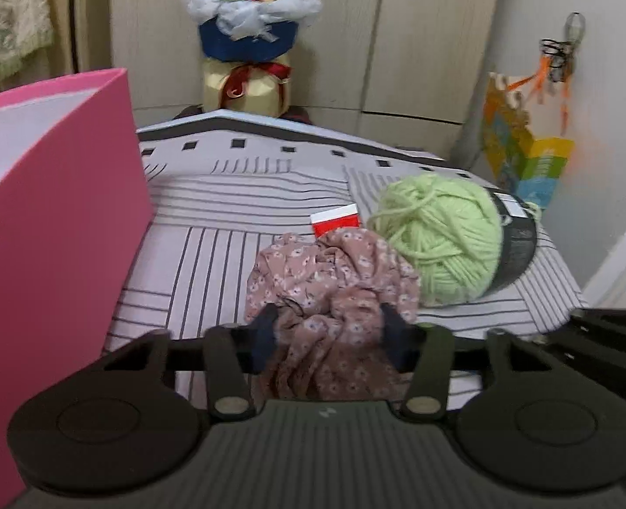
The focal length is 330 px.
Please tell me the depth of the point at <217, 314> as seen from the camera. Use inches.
7.4 in.
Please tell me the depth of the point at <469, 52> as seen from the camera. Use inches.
29.2 in.
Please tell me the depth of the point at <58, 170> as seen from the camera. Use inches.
4.1 in.
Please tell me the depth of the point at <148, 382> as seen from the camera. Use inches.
2.6 in.
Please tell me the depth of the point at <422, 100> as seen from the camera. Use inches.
33.8 in.
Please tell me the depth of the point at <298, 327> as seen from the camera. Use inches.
5.5 in.
